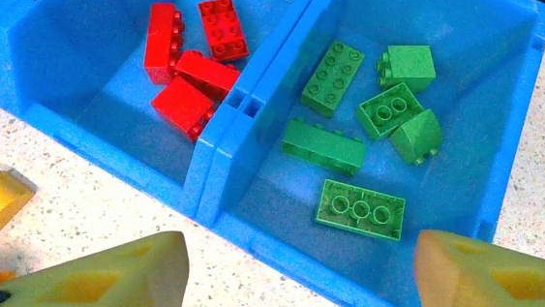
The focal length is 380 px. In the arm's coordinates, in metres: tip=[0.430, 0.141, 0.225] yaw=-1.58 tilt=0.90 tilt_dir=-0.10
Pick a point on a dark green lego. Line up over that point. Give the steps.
Dark green lego: at (338, 153)
Going straight down, the gripper lands at: (268, 273)
Offset right in the picture ≈ 0.049 m
Offset up in the picture ≈ 0.083 m
Picture right, in the arm's axes = (cos(yaw), sin(yaw)) = (cos(-1.58), sin(-1.58)) = (-0.009, -1.000)
Picture up, in the arm's axes = (-sin(yaw), cos(yaw)) = (1.000, -0.009)
Move = offset right × picture right + offset up × picture up = 0.049 × (-0.009, -1.000) + 0.083 × (1.000, -0.009) = (0.083, -0.050) m
New position = tip + move = (0.430, 0.141) + (0.083, -0.050) = (0.513, 0.091) m
Distance to move = √(0.083² + (-0.050)²) = 0.097 m
Lined up to begin with (within 0.02 m)? 0.097 ≥ 0.02, so no
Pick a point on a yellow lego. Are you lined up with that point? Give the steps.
Yellow lego: at (7, 195)
Going straight down, the gripper lands at: (268, 273)
Offset right in the picture ≈ -0.193 m
Offset up in the picture ≈ 0.052 m
Picture right, in the arm's axes = (cos(yaw), sin(yaw)) = (cos(-1.58), sin(-1.58)) = (-0.009, -1.000)
Picture up, in the arm's axes = (-sin(yaw), cos(yaw)) = (1.000, -0.009)
Move = offset right × picture right + offset up × picture up = -0.193 × (-0.009, -1.000) + 0.052 × (1.000, -0.009) = (0.054, 0.193) m
New position = tip + move = (0.430, 0.141) + (0.054, 0.193) = (0.484, 0.334) m
Distance to move = √(0.054² + 0.193²) = 0.200 m
Lined up (within 0.02 m)? 0.200 ≥ 0.02, so no
